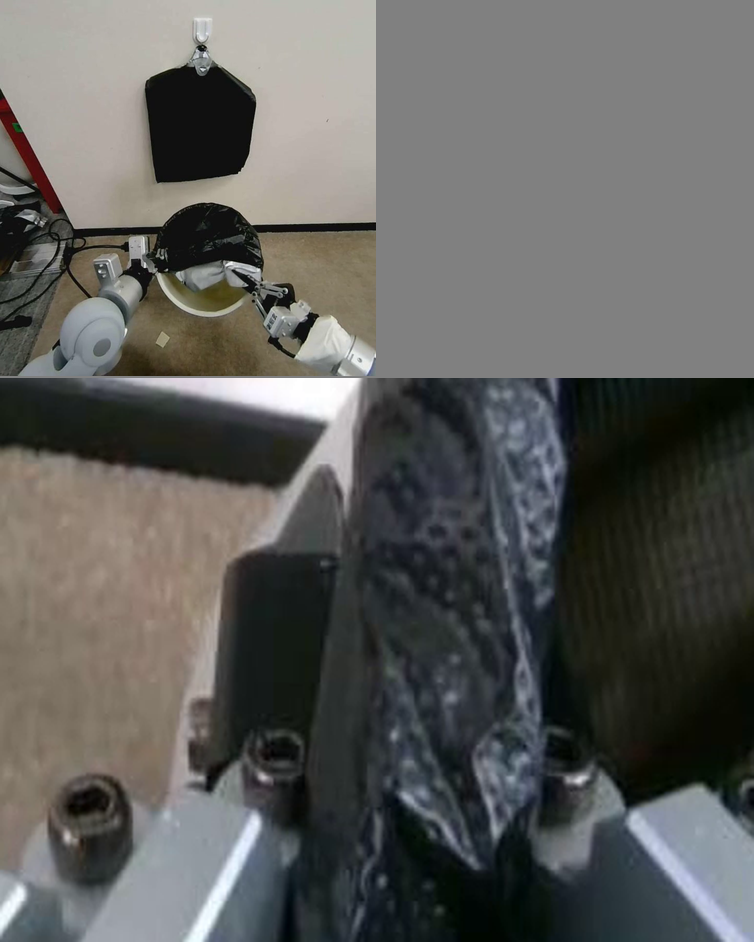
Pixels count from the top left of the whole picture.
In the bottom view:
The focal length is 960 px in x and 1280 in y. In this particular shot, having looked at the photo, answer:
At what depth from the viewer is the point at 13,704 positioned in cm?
51.5

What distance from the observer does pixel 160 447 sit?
1.979 feet

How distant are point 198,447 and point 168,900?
1.807ft

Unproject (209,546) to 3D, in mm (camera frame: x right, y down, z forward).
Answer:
(-110, -56, 618)

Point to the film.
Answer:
[430,783]

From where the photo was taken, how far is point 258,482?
2.143 feet

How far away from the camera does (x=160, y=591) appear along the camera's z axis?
23.17 inches

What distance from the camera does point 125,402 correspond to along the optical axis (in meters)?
0.570

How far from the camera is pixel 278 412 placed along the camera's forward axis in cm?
62.0

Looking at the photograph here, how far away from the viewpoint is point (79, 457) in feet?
1.928

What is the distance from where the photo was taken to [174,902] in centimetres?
8.5

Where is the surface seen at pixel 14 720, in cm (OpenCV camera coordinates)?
(-20.0, 2.5, 51.4)
